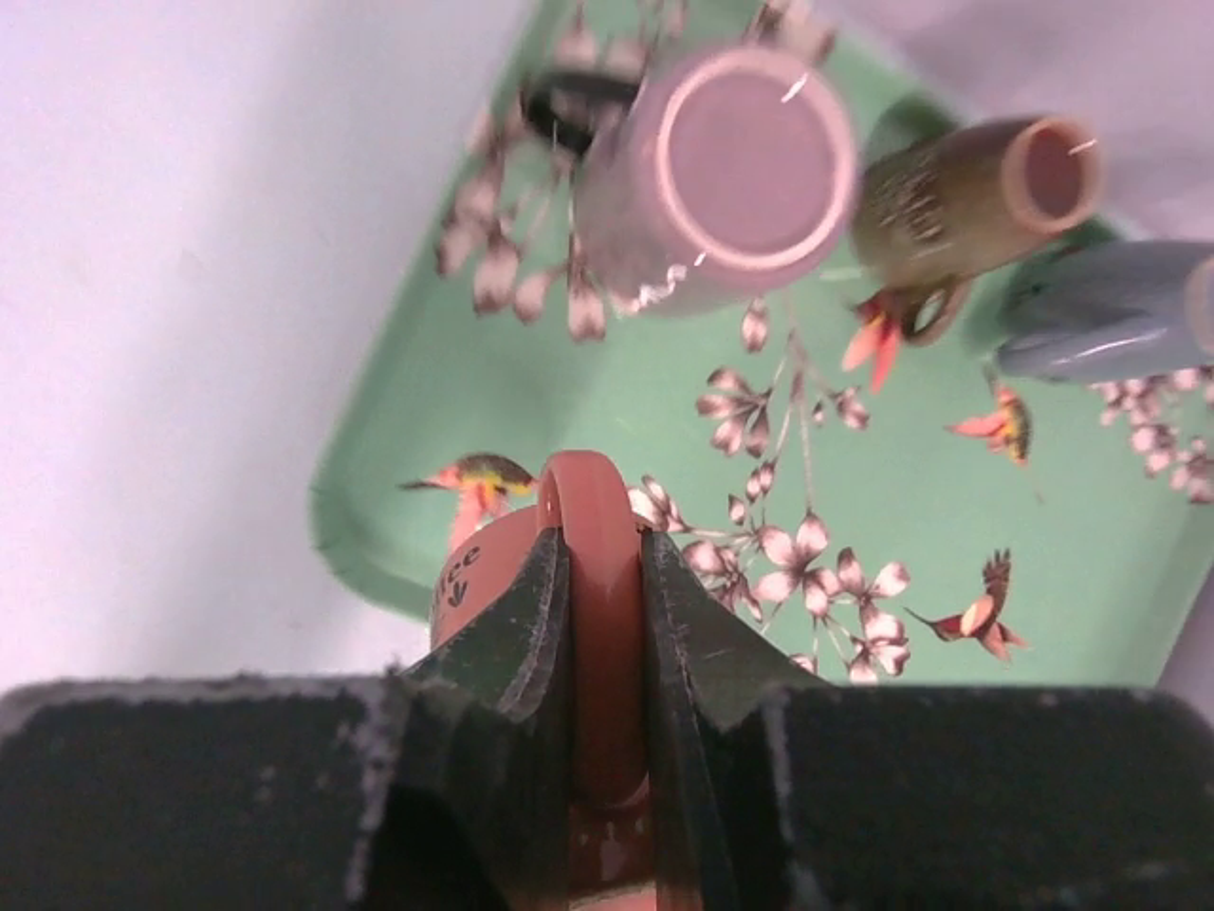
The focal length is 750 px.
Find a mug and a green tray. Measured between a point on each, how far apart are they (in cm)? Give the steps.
Mug: at (1114, 312), depth ≈ 31.8 cm
Green tray: at (913, 498), depth ≈ 37.3 cm
Gap in the image plane ≈ 10.6 cm
Depth gap = 37.3 - 31.8 = 5.5 cm
Straight-line distance = √(gap in the image plane² + depth gap²) = √(10.6² + 5.5²) = 11.9 cm
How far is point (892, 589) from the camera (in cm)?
37.6
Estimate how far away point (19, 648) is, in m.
0.29
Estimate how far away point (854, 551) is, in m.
0.37
